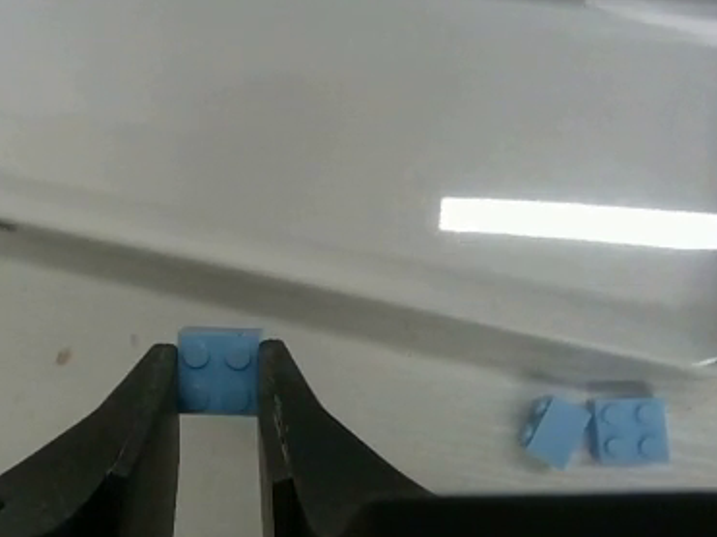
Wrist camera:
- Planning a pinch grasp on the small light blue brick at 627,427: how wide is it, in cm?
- Around 1.8 cm
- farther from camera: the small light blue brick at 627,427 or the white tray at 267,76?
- The white tray
